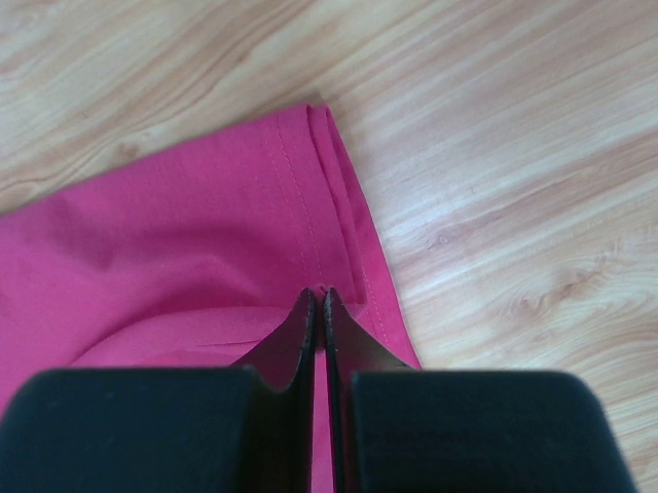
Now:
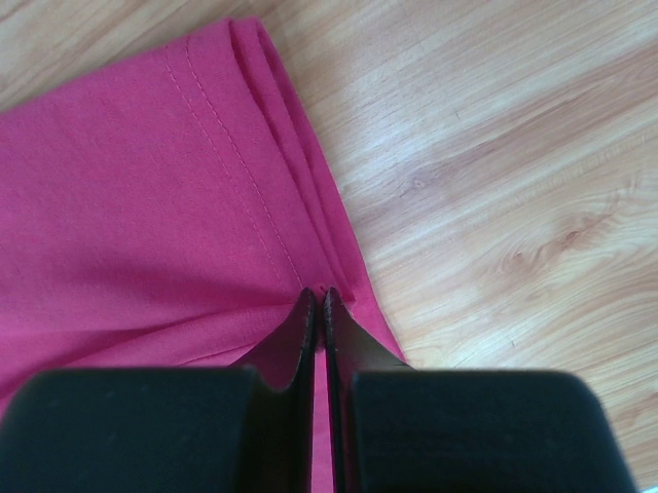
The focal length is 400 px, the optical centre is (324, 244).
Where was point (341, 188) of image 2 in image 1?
[383, 240]
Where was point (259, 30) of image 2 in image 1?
[333, 129]
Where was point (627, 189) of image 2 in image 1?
[612, 252]
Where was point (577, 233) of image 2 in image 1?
[573, 286]
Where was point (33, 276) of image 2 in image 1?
[149, 293]
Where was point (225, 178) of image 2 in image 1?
[299, 228]
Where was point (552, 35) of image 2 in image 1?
[541, 137]
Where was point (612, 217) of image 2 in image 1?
[601, 274]
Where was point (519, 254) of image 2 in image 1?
[525, 300]
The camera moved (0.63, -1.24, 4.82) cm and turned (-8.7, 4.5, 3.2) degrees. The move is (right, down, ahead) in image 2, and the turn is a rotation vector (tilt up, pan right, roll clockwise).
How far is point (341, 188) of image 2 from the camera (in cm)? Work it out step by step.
Same point in image 1: (383, 240)
Lens distortion: small
Corrected for the turn = (383, 240) rotated by (8.7, -4.5, -3.2) degrees = (350, 177)
Disparity in y = 177 - 188 = -11 px
Pixels from centre = 177 - 244 = -67 px
Depth = (focal length * move down - pixels from centre * move ahead) / disparity = (400 * (-1.24) - (-67) * 4.82) / (-11) = (-496 - (-322.94)) / (-11) = -173.06 / (-11) = 15.7 cm
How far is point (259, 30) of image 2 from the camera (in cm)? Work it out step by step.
Same point in image 1: (333, 129)
Lens distortion: small
Corrected for the turn = (333, 129) rotated by (8.7, -4.5, -3.2) degrees = (293, 60)
Disparity in x = 293 - 259 = 34 px
Pixels from centre = 293 - 324 = -31 px
Depth = (focal length * move right - pixels from centre * move ahead) / disparity = (400 * 0.63 - (-31) * 4.82) / 34 = (252 - (-149.42)) / 34 = 401.42 / 34 = 11.8 cm
